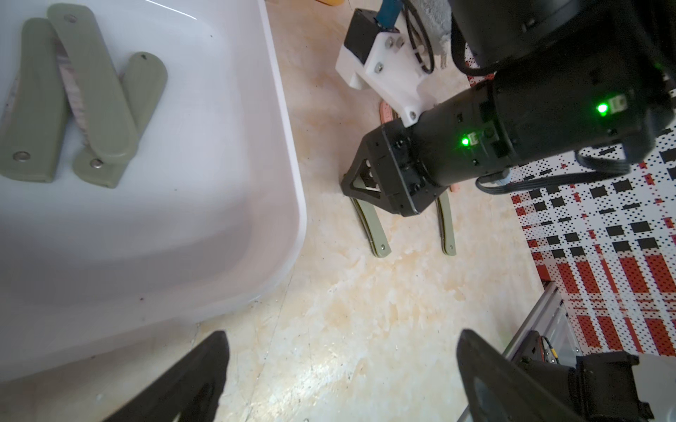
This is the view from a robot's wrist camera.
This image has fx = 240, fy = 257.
Euclidean distance to the white oblong plastic box at x=120, y=262 from fingertips (cm): 14.6
